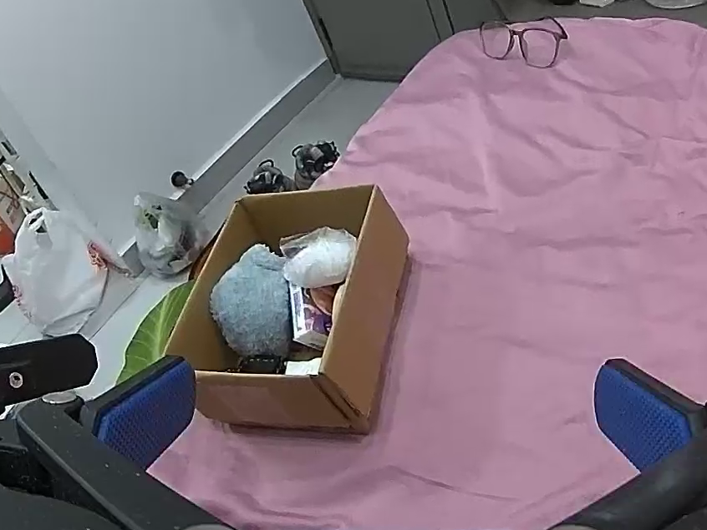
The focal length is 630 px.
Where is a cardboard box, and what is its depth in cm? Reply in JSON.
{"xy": [339, 397], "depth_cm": 45.1}
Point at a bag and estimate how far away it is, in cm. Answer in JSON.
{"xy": [56, 269], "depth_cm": 144.7}
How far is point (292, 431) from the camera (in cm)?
51.0
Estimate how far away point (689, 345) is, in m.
0.422
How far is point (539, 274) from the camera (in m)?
0.540
